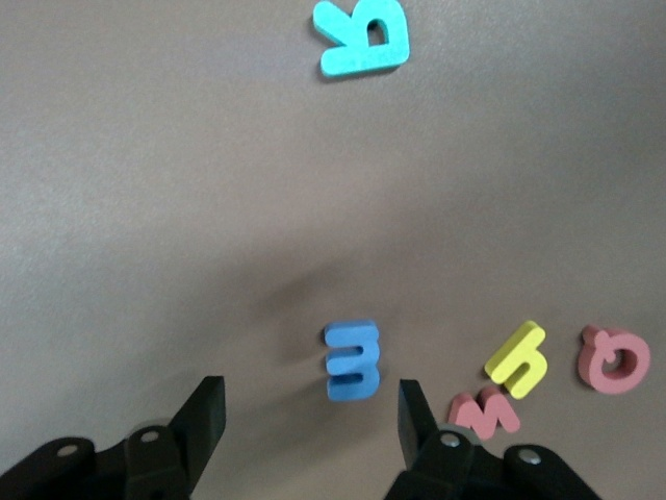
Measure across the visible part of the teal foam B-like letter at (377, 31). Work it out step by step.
Real size ~ 2.9 cm
Opposite edges: (330, 38), (407, 27)
Apparent size = sqrt((407 - 330)**2 + (38 - 27)**2) = 78 px
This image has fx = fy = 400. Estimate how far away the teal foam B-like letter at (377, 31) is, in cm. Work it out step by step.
Depth = focal length * real size / apparent size = 400 * 2.9 / 78 = 14.9 cm
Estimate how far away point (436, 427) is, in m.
0.120
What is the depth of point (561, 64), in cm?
16.7
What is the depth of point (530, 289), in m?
0.191
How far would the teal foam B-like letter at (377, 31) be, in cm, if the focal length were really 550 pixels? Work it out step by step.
Depth = focal length * real size / apparent size = 550 * 2.9 / 78 = 20.4 cm
